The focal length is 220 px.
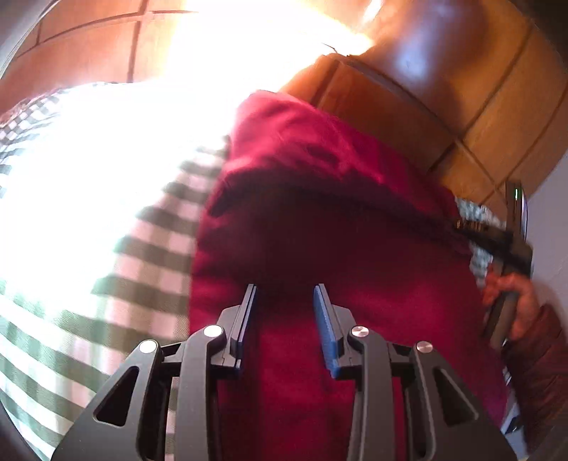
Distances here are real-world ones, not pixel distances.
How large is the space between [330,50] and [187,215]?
362 millimetres

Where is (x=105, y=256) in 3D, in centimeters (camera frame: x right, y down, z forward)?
(-12.7, 1.5, 12.0)

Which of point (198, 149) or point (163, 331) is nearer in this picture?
point (163, 331)

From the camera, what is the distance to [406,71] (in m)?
0.27

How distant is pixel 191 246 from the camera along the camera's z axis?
0.16m

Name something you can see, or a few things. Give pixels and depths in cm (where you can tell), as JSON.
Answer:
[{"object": "red garment", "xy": [320, 220]}, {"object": "green-and-white checked cloth", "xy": [148, 256], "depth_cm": 13.6}]

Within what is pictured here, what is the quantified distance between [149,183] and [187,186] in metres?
0.04

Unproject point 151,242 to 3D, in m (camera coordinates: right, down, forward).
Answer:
(-0.097, 0.005, 0.143)

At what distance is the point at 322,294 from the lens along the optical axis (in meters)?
0.11

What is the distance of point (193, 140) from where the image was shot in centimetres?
23.0

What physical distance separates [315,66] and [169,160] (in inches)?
11.98

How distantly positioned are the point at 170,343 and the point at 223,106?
1.157 feet

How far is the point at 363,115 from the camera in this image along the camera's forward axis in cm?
36.8

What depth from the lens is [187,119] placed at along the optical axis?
0.26 m

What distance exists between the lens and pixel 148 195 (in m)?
0.16

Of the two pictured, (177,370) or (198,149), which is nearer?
(177,370)

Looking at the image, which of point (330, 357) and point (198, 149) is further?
point (198, 149)

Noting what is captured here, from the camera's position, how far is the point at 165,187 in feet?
0.58
